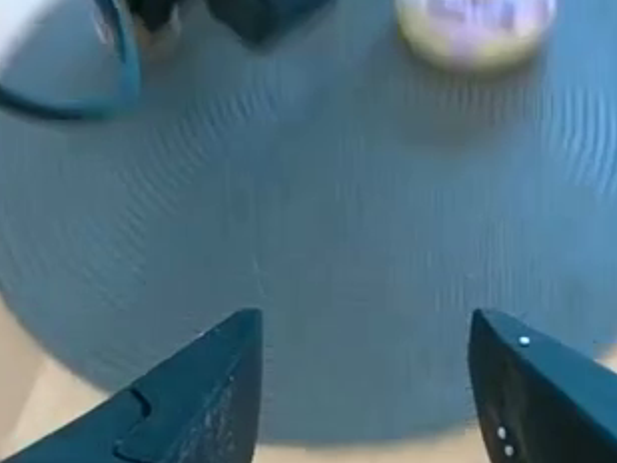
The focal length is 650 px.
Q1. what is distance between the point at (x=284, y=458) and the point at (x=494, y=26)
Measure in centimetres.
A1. 22.7

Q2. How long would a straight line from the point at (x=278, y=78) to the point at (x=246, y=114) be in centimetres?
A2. 3.0

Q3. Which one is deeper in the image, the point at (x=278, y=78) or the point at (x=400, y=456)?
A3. point at (x=278, y=78)

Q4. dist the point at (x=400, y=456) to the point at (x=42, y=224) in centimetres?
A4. 19.5

